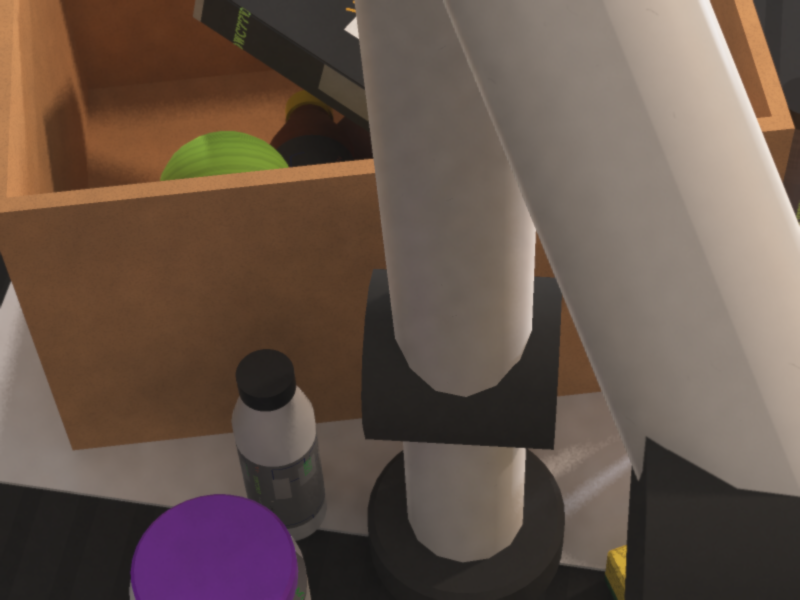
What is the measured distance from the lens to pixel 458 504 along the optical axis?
2.859 ft

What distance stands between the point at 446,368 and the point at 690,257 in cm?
34.5

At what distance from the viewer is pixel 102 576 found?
0.965m

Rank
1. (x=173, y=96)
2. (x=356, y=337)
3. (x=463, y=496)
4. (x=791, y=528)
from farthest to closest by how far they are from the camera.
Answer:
(x=173, y=96) > (x=356, y=337) > (x=463, y=496) > (x=791, y=528)

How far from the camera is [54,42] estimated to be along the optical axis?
1054mm

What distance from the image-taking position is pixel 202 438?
1.014 metres

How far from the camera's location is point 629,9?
0.419 meters

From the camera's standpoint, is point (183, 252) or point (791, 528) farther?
point (183, 252)

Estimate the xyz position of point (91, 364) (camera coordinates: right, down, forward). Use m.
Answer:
(-0.170, 0.036, 0.945)

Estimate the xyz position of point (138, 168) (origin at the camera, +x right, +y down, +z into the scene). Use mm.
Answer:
(-174, -87, 1139)

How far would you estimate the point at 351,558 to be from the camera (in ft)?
3.170

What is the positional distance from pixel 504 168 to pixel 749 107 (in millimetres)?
184

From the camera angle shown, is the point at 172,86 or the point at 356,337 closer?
the point at 356,337

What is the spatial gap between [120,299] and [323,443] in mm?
171

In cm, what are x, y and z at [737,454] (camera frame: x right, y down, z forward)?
(8.4, 3.8, 42.5)

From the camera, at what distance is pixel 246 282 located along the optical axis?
35.50 inches

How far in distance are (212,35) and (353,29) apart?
0.241m

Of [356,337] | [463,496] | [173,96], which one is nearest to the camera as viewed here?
[463,496]

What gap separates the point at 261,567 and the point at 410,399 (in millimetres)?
122

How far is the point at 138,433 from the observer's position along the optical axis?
100.6cm

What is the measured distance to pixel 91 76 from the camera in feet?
3.852

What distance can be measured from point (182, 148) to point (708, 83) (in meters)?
0.535

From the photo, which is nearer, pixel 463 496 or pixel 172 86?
pixel 463 496
